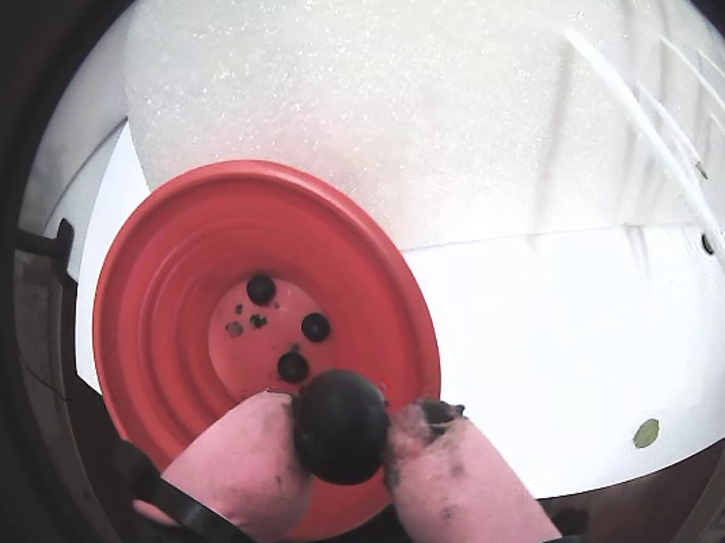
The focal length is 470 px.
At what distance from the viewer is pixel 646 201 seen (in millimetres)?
153

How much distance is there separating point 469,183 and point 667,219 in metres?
0.06

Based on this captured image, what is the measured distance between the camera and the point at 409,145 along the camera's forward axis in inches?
5.92

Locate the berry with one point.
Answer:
(341, 426)

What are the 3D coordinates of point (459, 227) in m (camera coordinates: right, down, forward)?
(0.030, -0.013, 0.149)

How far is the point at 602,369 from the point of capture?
0.14m

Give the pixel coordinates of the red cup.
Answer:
[160,268]

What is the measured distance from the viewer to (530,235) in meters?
0.15

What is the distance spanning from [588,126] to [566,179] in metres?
0.02

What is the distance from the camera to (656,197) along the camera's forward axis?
0.15m

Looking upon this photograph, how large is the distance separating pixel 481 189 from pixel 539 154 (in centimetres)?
2.0

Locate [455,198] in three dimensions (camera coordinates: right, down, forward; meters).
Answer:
(0.029, -0.022, 0.150)

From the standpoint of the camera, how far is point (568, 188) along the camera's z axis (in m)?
0.15

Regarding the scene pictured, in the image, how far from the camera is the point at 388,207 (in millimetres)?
149

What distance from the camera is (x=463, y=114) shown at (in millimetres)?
151
